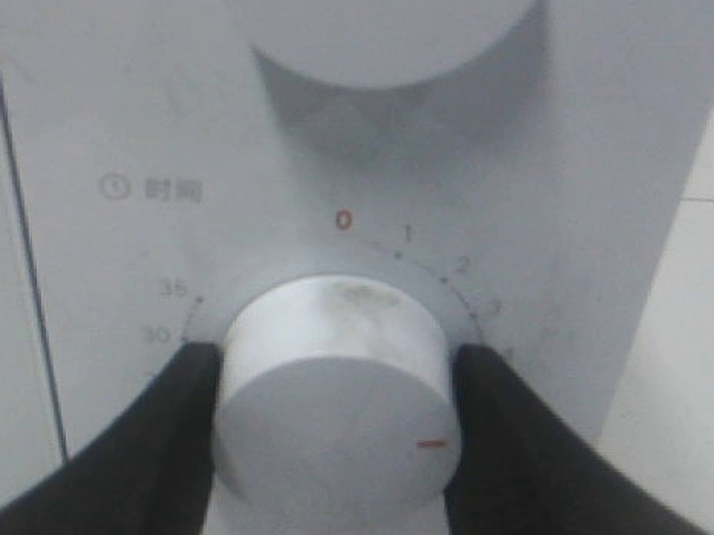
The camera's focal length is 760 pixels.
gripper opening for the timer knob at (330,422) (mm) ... 32
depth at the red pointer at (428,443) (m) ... 0.106
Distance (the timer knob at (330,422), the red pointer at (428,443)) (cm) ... 1.4
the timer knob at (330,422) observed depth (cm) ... 10.5
